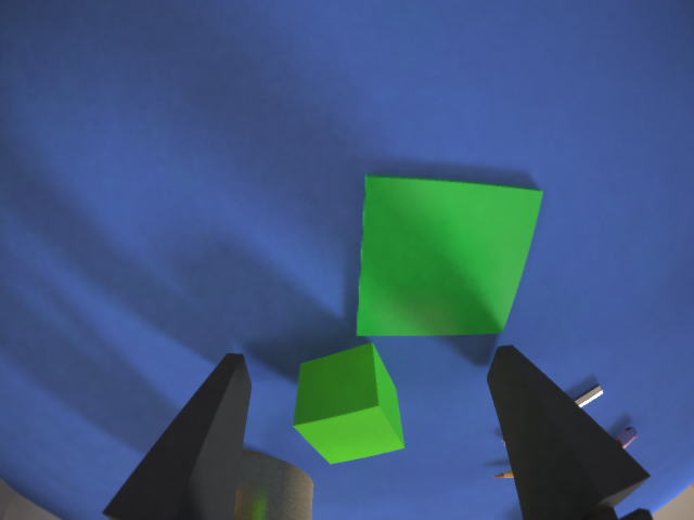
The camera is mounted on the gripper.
the tile at (x=441, y=255) left-right offset from the jaws = 1.7 cm right.
the cube at (x=348, y=405) L-R distance from jaws = 0.9 cm left.
in-hand camera vertical offset from the tool axis to the tile at (x=441, y=255) = 4.4 cm up.
